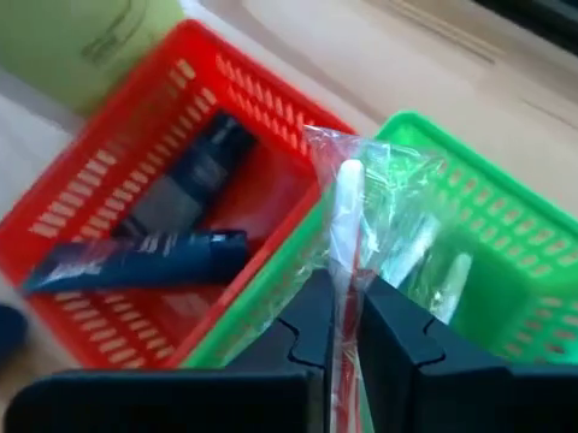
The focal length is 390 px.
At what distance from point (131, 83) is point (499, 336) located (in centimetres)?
21.4

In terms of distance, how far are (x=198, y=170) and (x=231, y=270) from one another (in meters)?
0.06

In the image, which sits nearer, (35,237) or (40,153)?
(35,237)

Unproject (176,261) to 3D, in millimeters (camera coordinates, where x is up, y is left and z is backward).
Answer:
(-21, 53, -187)

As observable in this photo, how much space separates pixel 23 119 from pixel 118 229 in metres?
0.12

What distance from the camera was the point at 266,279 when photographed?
0.16m

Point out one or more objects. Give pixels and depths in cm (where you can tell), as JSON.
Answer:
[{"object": "clear plastic-wrapped stick", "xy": [346, 206]}, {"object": "red basket", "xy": [98, 206], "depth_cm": 21.7}, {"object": "green basket", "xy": [519, 271], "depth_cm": 17.5}]

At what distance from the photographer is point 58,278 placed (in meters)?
0.18

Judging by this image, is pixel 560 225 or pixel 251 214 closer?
pixel 560 225

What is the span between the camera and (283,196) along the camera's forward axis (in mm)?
217

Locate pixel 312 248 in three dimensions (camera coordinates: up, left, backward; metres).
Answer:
(-0.013, -0.010, -0.165)

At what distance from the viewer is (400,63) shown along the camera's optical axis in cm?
22.4

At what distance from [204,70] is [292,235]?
0.11 meters

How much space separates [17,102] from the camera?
0.662 ft

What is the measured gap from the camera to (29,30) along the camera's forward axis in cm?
15.9

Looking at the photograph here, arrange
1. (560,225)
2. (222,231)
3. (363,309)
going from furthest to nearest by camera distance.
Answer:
(222,231) > (560,225) > (363,309)

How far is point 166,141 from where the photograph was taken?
0.738ft

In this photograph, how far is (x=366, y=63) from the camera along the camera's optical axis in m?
0.23
